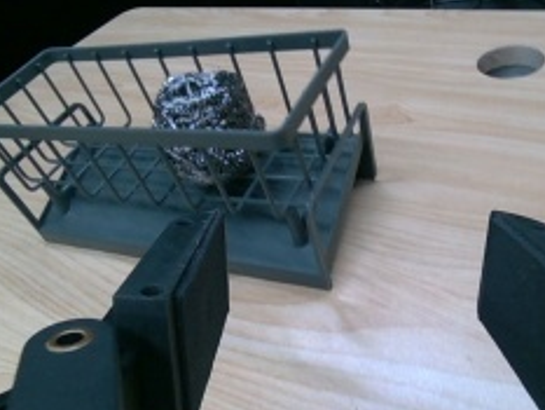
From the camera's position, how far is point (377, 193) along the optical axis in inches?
12.60

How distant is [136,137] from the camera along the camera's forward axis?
0.834ft

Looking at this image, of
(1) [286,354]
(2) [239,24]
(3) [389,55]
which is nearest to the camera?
(1) [286,354]

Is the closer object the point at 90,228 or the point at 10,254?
the point at 90,228

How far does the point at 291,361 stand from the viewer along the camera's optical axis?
250mm

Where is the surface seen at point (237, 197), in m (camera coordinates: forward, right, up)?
(0.281, -0.018, 0.004)

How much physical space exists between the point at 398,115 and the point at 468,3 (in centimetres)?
168.4

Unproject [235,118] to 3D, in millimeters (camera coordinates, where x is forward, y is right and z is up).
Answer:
(272, -19, 45)

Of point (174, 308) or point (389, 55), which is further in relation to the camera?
point (389, 55)

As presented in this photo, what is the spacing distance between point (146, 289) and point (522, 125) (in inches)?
12.58

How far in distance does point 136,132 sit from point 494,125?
0.758ft

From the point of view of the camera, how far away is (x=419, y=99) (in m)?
0.381

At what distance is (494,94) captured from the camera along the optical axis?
0.359m

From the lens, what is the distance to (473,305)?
0.794 ft

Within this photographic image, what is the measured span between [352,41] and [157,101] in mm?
265

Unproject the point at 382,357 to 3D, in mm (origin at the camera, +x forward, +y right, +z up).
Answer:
(237, 53, -73)

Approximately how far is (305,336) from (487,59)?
0.284 metres

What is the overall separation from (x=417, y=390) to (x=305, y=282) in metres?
0.085

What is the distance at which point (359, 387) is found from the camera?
22.9 cm

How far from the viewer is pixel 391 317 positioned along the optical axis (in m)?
0.251

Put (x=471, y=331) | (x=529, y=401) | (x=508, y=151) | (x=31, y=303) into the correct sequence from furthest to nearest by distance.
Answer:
(x=31, y=303), (x=508, y=151), (x=471, y=331), (x=529, y=401)

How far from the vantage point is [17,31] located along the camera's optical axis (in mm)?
811
